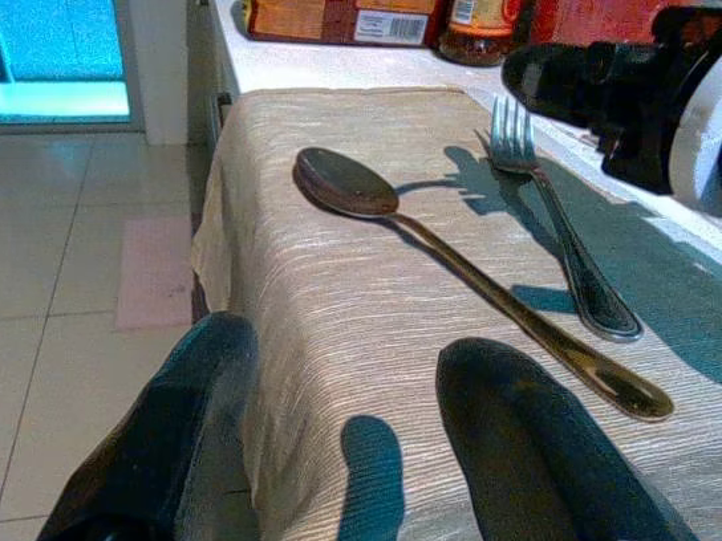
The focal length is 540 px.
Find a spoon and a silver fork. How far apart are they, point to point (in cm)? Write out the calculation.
Spoon: at (333, 182), depth ≈ 26.5 cm
Silver fork: at (603, 310), depth ≈ 20.8 cm
Difference across the image ≈ 12.0 cm
Depth difference = 26.5 − 20.8 = 5.7 cm
Total distance = √(difference across the image² + depth difference²) = √(12.0² + 5.7²) = 13.3 cm
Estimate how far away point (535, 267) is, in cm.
23.0
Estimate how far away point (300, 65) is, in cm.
44.1
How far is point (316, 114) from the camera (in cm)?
35.2
